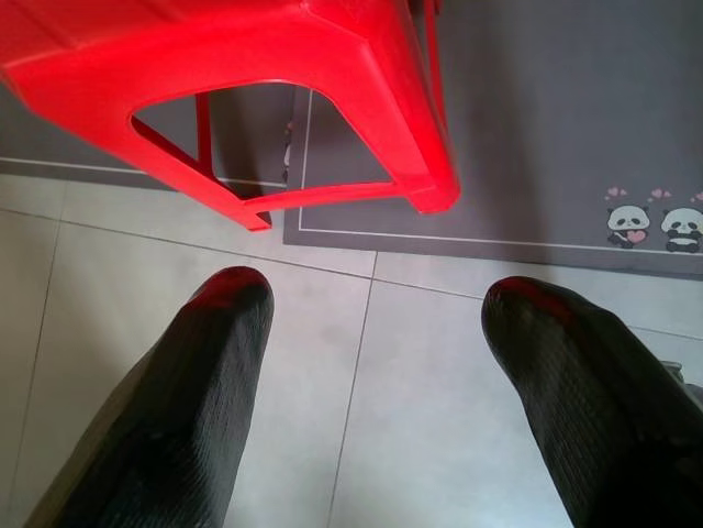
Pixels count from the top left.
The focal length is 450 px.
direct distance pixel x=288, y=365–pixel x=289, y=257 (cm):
16.7
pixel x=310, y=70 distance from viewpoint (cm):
27.7
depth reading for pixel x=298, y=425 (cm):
68.3
